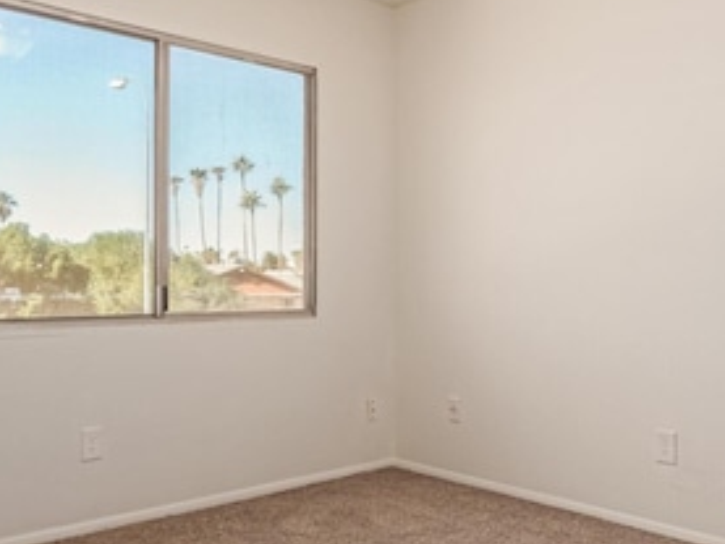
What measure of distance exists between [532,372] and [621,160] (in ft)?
3.28

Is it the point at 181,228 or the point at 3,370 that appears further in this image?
the point at 181,228

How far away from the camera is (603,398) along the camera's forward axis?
11.0ft

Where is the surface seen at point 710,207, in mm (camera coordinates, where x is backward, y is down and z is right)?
(-2997, -235, 1277)

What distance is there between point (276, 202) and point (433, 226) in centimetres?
79

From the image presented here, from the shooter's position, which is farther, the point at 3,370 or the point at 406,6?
the point at 406,6

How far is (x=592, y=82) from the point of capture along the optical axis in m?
3.40

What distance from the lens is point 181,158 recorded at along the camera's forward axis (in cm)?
365

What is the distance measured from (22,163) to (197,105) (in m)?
0.82

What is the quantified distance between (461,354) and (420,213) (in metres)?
0.75

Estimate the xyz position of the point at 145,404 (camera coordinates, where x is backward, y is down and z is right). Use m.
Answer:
(-3.41, 0.54, -0.88)

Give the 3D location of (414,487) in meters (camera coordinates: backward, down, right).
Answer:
(-3.87, 1.00, 0.25)

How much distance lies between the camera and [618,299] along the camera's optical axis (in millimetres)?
3307

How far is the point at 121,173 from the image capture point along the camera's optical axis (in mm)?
3462

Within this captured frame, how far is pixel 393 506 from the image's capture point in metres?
3.56

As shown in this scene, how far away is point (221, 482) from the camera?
364 cm

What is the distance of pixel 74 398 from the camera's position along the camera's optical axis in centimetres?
322

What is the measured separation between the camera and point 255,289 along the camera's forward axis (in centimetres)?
389

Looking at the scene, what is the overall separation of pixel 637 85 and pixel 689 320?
3.10 feet

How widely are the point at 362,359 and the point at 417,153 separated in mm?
1086
